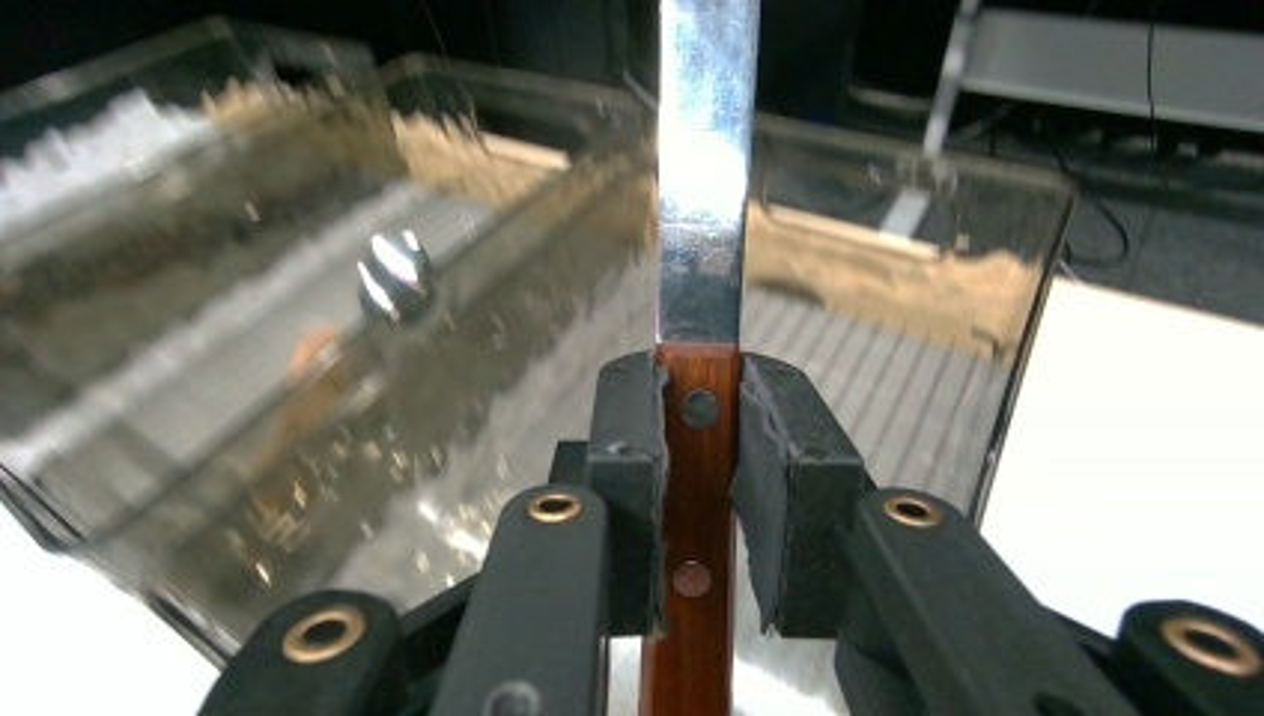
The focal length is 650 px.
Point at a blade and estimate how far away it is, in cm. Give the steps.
Location: (696, 156)
Opposite edges: (661, 170), (747, 172)
Apparent size = √((747 - 661)² + (172 - 170)²) = 86 px
Physical size ≈ 1.1 cm
Distance from the camera = focal length · physical size / apparent size = 650 · 1.1 / 86 = 8.3 cm
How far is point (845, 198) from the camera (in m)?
0.271
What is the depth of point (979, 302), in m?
0.269
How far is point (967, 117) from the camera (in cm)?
161.4
